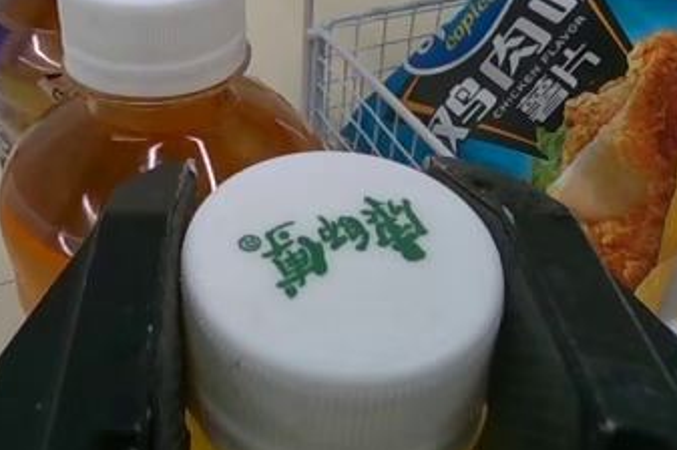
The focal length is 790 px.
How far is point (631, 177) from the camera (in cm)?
20.2
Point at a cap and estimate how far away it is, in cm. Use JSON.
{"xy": [344, 280], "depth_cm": 7.2}
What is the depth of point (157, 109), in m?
0.125
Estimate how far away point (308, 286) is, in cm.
7.2
